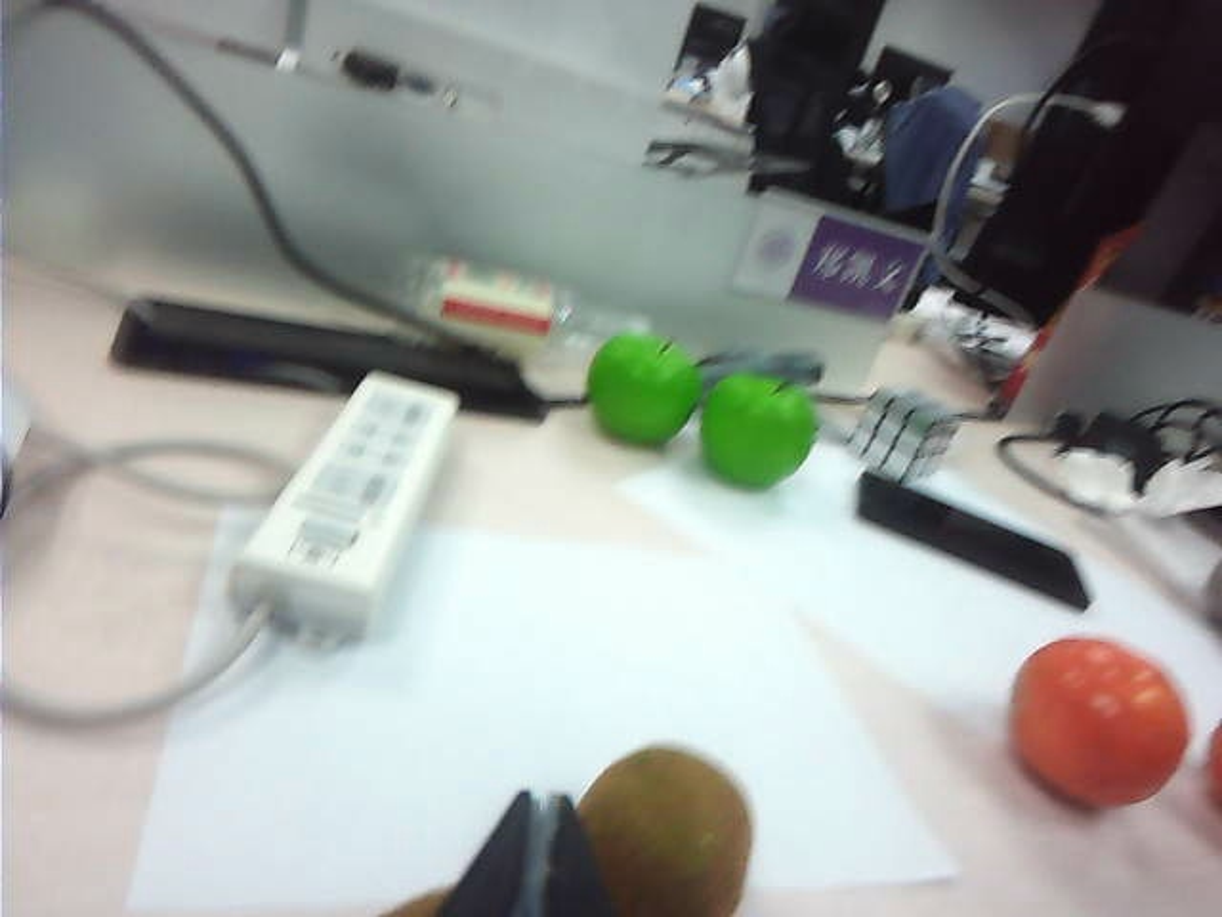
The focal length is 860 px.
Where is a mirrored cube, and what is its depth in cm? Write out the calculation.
Position in the image: (905, 432)
Edge pixels: (864, 415), (942, 454)
Apparent size = √((942 − 864)² + (454 − 415)²) = 87 px
True size ≈ 7.3 cm
Depth = focal length × true size ÷ apparent size = 860 × 7.3 ÷ 87 = 72.2 cm
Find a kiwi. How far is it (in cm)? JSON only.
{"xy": [671, 831], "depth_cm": 26.5}
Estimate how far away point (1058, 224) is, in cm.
106.0
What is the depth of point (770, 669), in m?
0.436
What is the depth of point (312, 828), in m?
0.285
